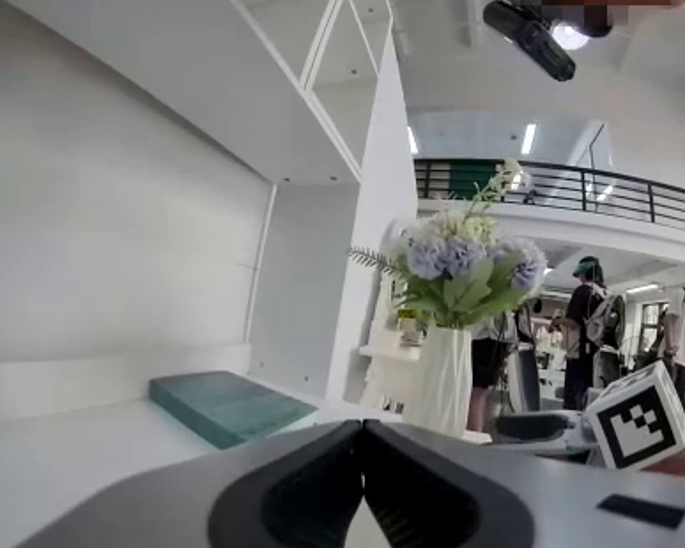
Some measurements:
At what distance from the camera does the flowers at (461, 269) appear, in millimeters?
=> I'd say 249 mm.
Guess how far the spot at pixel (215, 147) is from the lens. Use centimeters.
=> Looks like 44.2 cm.
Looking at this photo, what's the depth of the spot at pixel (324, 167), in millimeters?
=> I'd say 495 mm.
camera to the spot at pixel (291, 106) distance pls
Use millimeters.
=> The camera is 325 mm from the spot at pixel (291, 106).
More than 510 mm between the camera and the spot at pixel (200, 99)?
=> No
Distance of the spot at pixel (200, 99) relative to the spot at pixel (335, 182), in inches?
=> My estimate is 12.2 in.
